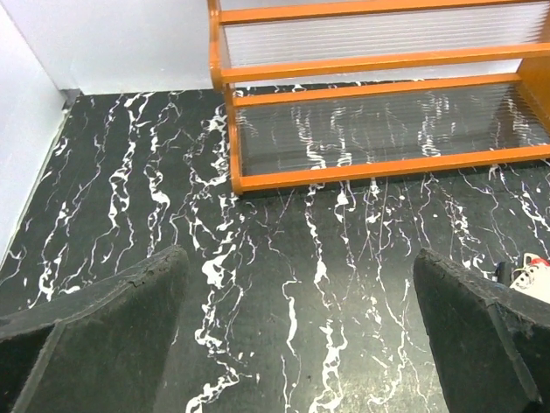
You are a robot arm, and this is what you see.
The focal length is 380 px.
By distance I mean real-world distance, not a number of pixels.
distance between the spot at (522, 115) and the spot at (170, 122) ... 55 cm
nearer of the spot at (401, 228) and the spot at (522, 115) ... the spot at (401, 228)
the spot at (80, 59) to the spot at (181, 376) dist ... 53 cm
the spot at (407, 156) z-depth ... 53 cm
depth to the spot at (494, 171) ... 51 cm
